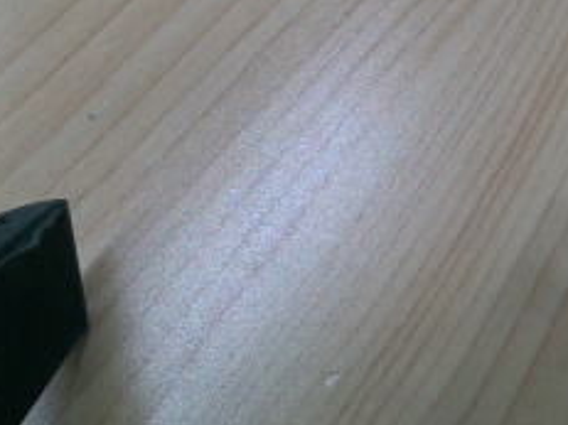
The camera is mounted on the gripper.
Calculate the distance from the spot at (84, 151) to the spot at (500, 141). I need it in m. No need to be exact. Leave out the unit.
0.09

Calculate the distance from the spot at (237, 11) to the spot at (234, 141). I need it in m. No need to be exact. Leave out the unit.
0.04

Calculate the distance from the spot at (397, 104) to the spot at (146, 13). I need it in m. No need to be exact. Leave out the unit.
0.06

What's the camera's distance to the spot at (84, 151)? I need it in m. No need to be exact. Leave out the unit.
0.11

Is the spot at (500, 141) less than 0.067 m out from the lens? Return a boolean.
false

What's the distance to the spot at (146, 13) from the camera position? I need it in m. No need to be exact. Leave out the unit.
0.13

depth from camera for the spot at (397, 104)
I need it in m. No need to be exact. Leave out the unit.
0.11

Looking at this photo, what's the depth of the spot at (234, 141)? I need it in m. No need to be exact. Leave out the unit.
0.11

